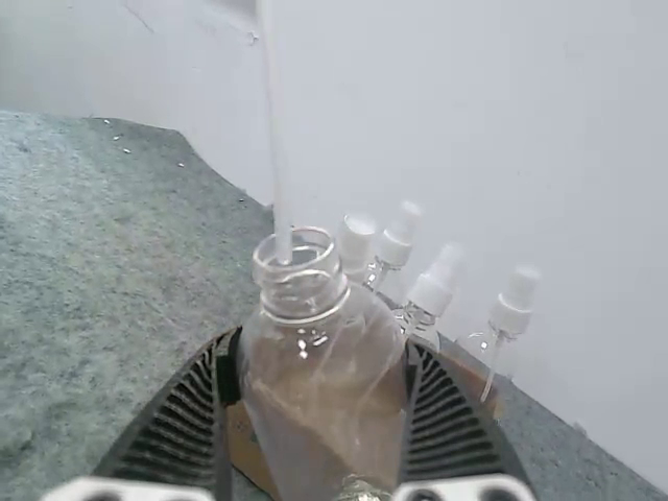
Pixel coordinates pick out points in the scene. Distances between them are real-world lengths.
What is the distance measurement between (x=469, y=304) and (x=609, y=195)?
0.649 ft

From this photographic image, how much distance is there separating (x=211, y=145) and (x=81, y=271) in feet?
1.334

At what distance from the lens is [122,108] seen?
2.819 ft

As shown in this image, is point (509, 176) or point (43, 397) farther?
point (509, 176)

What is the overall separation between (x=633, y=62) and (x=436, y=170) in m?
0.216

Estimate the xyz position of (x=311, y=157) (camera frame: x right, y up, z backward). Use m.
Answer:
(-0.045, 0.132, -0.660)

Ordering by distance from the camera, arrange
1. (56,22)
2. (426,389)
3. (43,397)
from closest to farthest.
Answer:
(426,389), (43,397), (56,22)

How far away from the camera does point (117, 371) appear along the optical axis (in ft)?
1.040

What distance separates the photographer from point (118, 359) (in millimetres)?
326

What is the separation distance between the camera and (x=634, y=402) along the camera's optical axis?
0.490 m

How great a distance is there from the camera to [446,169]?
554mm

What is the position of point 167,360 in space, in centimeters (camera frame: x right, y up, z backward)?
(-12.8, -8.0, -34.4)

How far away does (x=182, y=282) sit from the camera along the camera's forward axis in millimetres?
444

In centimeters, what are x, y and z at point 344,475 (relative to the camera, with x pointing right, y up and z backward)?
(0.0, -5.4, -11.4)

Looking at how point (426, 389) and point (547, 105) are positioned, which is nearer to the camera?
point (426, 389)

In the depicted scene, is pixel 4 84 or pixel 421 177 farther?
pixel 4 84

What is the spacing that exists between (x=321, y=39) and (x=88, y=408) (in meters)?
0.509

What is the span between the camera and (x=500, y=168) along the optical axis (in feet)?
1.702

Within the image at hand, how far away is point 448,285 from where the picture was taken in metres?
0.588

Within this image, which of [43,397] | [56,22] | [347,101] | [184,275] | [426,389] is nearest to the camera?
[426,389]

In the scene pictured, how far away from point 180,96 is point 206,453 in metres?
0.780

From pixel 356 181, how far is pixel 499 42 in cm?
23.4

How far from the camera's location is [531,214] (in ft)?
1.675
